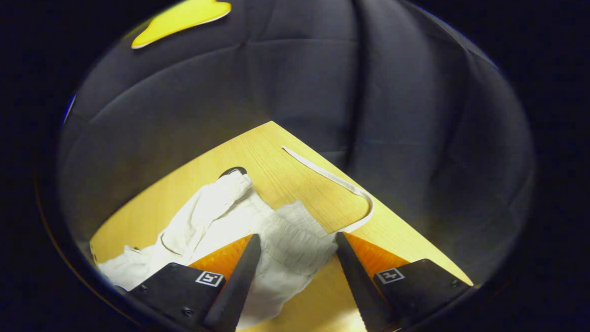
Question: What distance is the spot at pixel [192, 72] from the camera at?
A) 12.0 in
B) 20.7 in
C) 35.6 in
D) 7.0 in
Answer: D)

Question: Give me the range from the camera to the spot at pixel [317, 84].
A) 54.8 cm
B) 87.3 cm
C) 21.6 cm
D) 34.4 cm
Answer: D)

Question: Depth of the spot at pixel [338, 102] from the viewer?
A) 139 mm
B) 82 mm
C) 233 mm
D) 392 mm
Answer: D)

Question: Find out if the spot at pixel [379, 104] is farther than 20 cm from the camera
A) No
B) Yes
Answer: B)

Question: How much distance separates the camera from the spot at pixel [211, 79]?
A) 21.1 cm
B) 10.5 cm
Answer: A)

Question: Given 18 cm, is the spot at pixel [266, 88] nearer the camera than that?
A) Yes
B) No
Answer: B)

